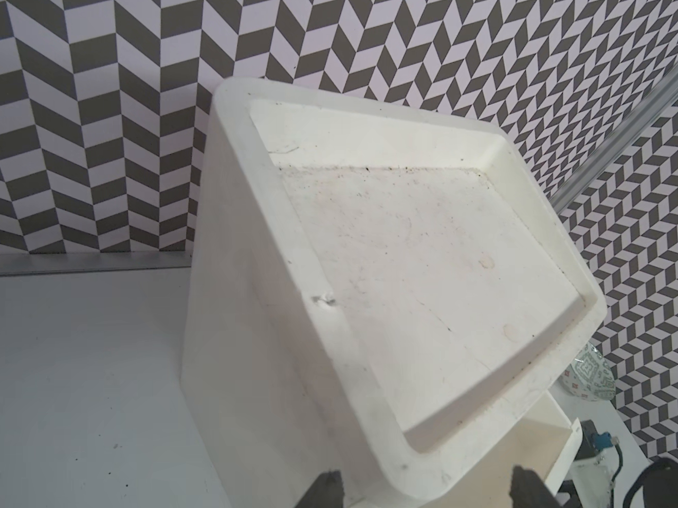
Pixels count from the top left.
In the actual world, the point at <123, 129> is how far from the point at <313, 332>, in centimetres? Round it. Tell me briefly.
Around 31 cm.
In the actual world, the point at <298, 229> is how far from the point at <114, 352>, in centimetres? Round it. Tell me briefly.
Around 30 cm.
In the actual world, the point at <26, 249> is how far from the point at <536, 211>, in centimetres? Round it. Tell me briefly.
Around 49 cm.
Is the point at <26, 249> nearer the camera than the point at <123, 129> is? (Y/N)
N
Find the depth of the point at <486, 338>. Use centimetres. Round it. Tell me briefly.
About 20 cm from the camera.
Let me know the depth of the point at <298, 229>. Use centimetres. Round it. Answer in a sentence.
It's about 15 cm away.
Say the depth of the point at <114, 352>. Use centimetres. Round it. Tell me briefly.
Maybe 37 cm.
